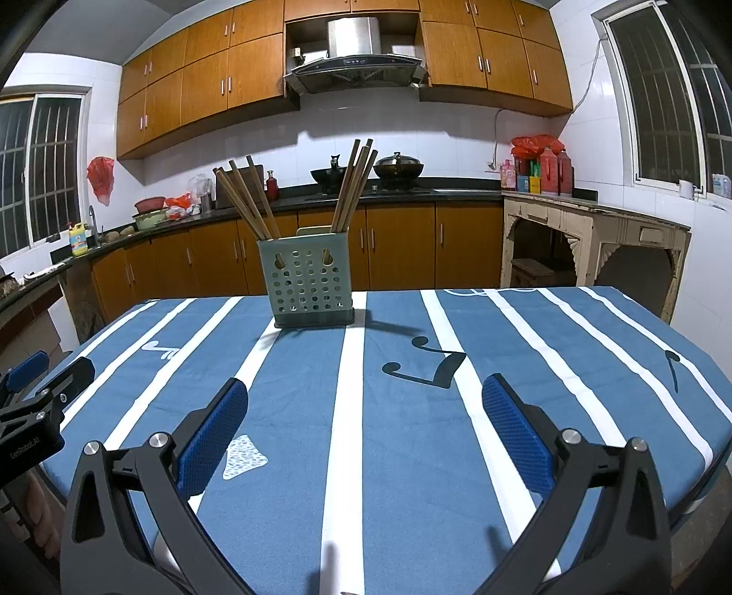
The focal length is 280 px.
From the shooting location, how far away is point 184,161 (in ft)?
6.22

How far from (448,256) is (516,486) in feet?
4.96

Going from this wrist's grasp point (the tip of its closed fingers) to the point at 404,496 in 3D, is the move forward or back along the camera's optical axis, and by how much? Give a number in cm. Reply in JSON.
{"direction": "forward", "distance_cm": 4.7}

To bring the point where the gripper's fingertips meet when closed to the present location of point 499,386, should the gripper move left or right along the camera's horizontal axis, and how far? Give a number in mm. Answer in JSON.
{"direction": "right", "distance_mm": 50}

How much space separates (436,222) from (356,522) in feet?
5.01

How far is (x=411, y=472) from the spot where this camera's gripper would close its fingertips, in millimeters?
132

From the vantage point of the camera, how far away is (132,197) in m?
1.85

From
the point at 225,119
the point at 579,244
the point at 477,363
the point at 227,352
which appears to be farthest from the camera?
the point at 225,119

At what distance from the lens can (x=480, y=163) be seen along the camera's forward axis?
187.4 cm

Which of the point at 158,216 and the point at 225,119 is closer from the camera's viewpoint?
the point at 225,119

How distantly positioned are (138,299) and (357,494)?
200.8cm

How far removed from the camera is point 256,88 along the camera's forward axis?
54.26 inches

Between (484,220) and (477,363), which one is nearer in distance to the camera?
(477,363)

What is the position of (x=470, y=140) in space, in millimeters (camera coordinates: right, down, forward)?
(803, -1193, 1813)

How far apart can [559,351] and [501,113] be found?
220.8cm

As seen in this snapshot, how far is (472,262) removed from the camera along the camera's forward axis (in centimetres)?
158.8

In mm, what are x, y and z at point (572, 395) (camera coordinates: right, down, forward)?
(235, 112, 244)

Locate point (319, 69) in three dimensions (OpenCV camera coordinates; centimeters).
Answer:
(-28.3, -139.1, 129.5)

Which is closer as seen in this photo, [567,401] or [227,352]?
[567,401]

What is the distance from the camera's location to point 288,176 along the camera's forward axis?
1.97 meters

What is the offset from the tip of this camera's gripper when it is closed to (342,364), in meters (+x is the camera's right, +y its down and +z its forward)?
(-0.030, 0.048, 0.220)

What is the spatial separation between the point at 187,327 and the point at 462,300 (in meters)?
0.52

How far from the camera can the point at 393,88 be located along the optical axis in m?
1.69

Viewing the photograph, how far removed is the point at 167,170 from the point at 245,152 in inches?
33.90

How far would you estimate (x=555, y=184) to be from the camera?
1.53 m

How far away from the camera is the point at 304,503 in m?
0.17

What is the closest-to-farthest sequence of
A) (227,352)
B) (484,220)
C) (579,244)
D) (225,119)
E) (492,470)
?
(492,470) < (227,352) < (579,244) < (484,220) < (225,119)
